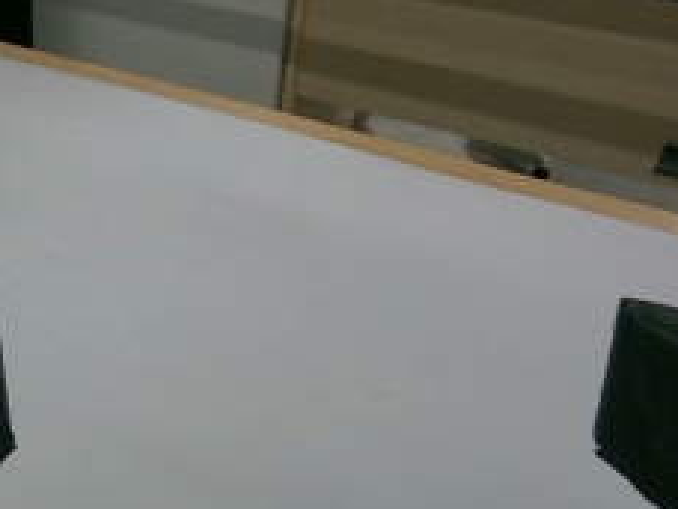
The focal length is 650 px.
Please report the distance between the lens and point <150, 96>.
46.7 centimeters
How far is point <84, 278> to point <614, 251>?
26.8 centimeters
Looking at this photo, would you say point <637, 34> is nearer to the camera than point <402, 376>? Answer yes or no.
No
